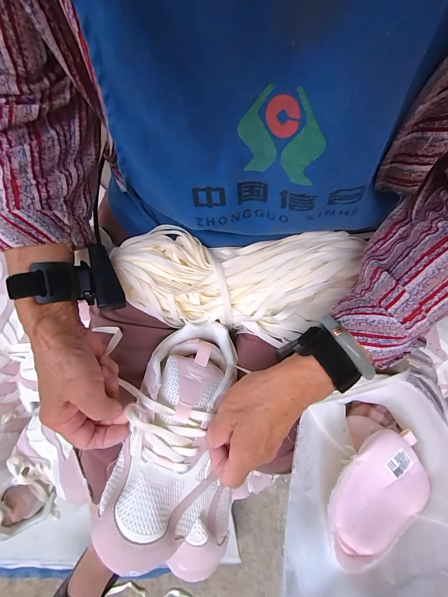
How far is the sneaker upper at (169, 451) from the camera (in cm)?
29.1
